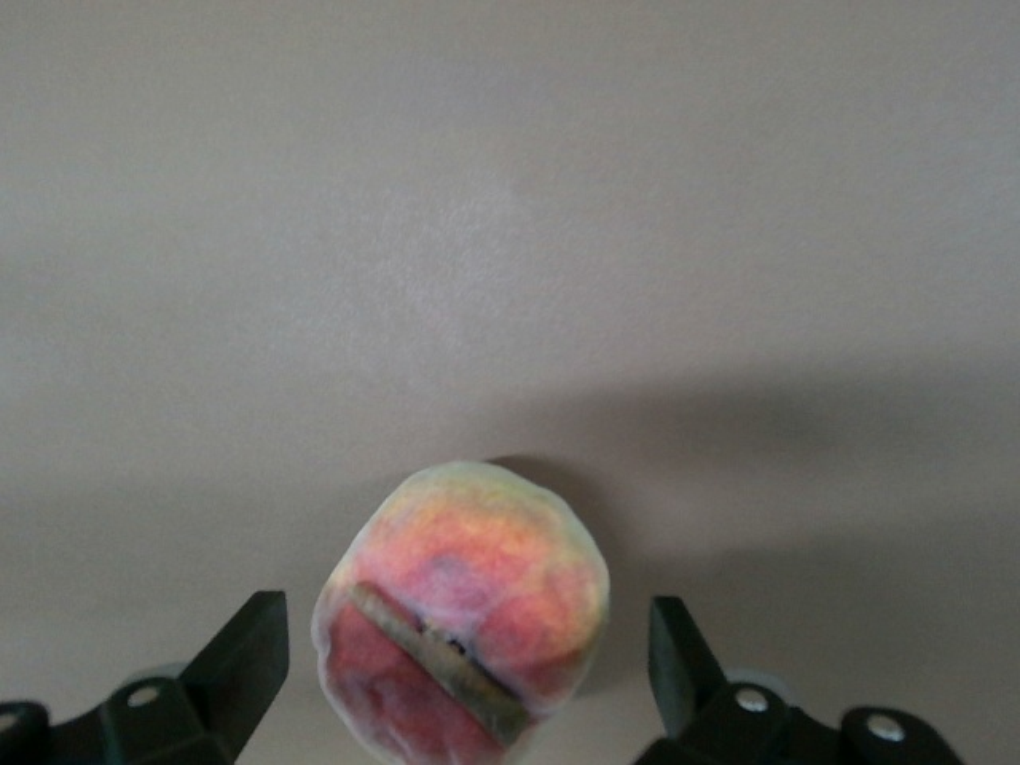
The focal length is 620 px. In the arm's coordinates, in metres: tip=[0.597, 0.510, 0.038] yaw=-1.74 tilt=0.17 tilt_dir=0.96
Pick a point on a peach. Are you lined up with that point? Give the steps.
Peach: pixel (458, 622)
Spot straight below the gripper: (473, 609)
Gap right in the picture ≈ 0.001 m
Gap up in the picture ≈ 0.006 m (measured parallel to the ground, though from here the point appears below the landing spot)
Picture right, in the arm's axes = (cos(yaw), sin(yaw)) = (cos(-1.74), sin(-1.74)) = (-0.168, -0.986)
Picture up, in the arm's axes = (-sin(yaw), cos(yaw)) = (0.986, -0.168)
Move = gap right · picture right + gap up · picture up = 0.001 · (-0.168, -0.986) + 0.006 · (0.986, -0.168) = (0.006, -0.002) m
Target = tip + move = (0.597, 0.510) + (0.006, -0.002) = (0.603, 0.508) m
Distance to move = √(0.006² + (-0.002)²) = 0.006 m
Lined up (within 0.02 m)? 0.006 < 0.02, so yes
